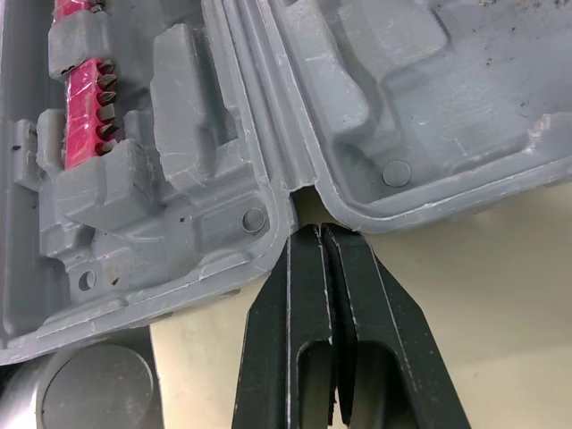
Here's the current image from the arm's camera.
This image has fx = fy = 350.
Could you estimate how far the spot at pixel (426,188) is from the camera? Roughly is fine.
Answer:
It's roughly 9 centimeters from the lens.
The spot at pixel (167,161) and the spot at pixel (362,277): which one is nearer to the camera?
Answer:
I'd say the spot at pixel (362,277).
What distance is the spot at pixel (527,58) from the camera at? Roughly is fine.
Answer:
Close to 10 centimeters.
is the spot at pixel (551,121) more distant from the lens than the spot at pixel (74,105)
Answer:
no
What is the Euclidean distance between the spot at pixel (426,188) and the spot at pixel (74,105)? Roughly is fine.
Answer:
Roughly 14 centimeters in a straight line.
